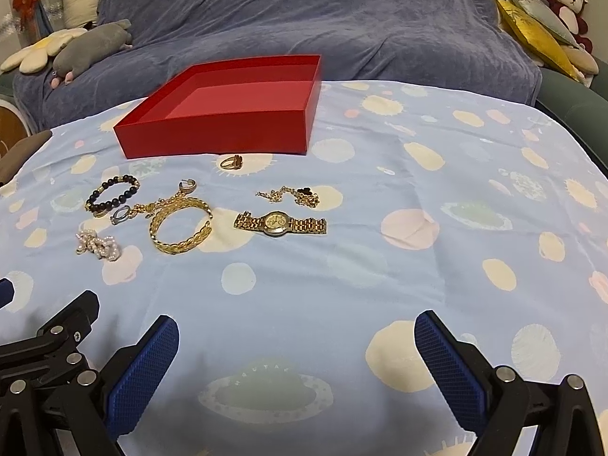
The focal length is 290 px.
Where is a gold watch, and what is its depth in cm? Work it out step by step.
Position in the image: (276, 222)
Edges: (234, 223), (326, 223)
Apparent span = 326 − 234 = 92 px
Real span ≈ 7.4 cm
Distance = focal length × real span ÷ apparent span = 290 × 7.4 ÷ 92 = 23.3 cm
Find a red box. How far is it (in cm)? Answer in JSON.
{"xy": [266, 91], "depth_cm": 43.1}
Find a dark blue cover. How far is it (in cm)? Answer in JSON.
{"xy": [383, 12], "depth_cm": 92.9}
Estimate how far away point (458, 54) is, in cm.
73.8
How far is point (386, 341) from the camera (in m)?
0.159
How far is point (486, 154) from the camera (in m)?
0.292
